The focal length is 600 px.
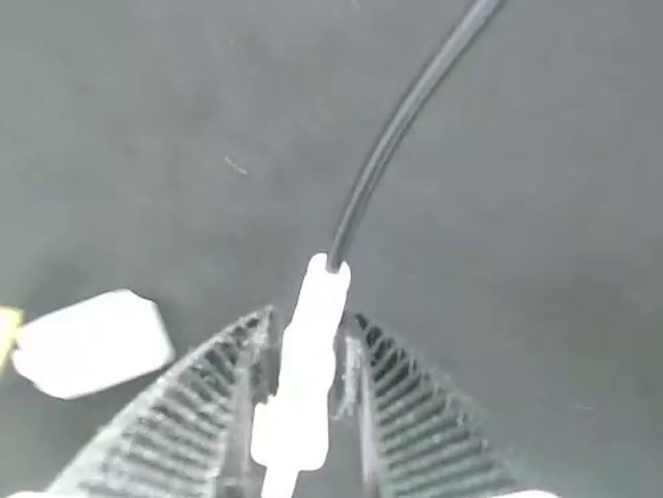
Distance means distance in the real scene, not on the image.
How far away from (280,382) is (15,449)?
212 mm

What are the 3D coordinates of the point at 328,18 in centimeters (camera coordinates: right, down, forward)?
(-0.1, -10.3, 26.8)

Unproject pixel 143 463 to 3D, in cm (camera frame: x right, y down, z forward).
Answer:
(-2.6, 2.9, 8.5)

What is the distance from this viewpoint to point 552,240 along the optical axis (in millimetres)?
273

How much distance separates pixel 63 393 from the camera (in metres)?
0.27

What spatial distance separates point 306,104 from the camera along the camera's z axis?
27.0 centimetres

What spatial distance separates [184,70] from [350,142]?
8.0 centimetres

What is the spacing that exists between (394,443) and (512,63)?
0.733ft

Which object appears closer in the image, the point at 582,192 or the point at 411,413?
the point at 411,413

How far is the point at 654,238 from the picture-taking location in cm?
27.3

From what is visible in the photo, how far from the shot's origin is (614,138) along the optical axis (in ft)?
0.89

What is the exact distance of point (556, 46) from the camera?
0.880ft

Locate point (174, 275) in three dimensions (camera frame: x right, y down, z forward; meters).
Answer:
(-0.070, 0.012, 0.273)

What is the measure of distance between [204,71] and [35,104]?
0.07m

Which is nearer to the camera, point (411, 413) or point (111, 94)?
point (411, 413)

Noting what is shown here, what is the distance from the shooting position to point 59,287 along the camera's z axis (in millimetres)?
273

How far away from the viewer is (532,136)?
0.888ft

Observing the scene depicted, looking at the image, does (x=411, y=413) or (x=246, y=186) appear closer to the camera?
(x=411, y=413)

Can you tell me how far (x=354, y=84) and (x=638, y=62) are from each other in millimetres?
128

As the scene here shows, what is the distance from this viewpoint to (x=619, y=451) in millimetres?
277

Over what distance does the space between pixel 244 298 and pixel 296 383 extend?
0.513 feet
